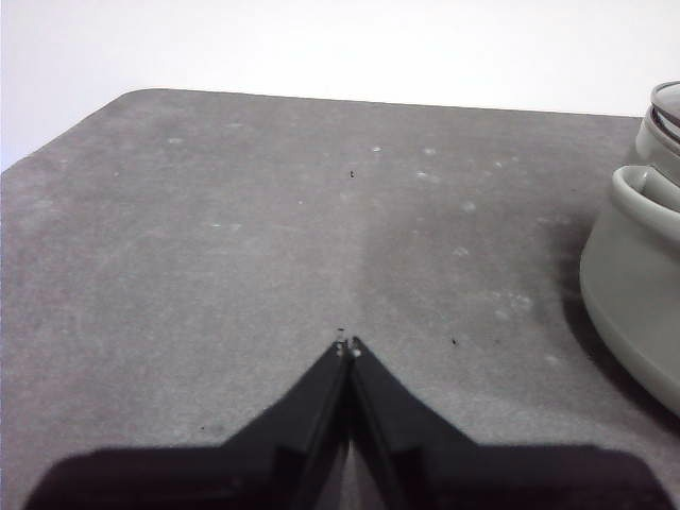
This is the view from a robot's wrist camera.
How far is pixel x=126, y=196 from where the picture was taken (millimetres)?
=> 456
How far is pixel x=26, y=304 from where the picture was taken (millimetres)?
=> 320
How far is pixel x=629, y=170 from where the picture was taken (millimetres)?
=> 242
How far is pixel x=507, y=279 from where the picture was taken (millimetres)?
=> 369
